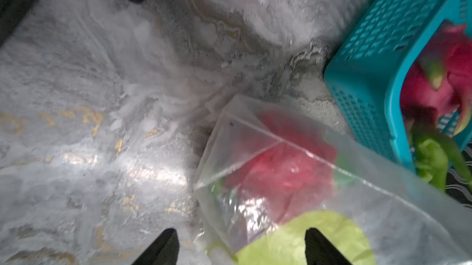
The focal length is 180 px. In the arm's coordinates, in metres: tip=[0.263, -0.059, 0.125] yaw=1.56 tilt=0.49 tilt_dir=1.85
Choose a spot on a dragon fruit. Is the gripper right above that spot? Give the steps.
Dragon fruit: at (441, 82)
Where the gripper would land: (193, 154)
Error right in the image: about 0.279 m
Error up in the image: about 0.064 m
Image right, in the arm's axes = (cos(yaw), sin(yaw)) = (cos(1.56), sin(1.56)) = (0.011, 1.000)
Image up, in the arm's axes = (-sin(yaw), cos(yaw)) = (-1.000, 0.011)
Move = error right * image right + error up * image up = 0.279 * (0.011, 1.000) + 0.064 * (-1.000, 0.011) = (-0.061, 0.280) m
New position = tip + move = (0.263, -0.059) + (-0.061, 0.280) = (0.202, 0.221) m
Length of the move = sqrt((-0.061)^2 + 0.280^2) = 0.287 m
Lined up (within 0.02 m)? 0.287 >= 0.02, so no
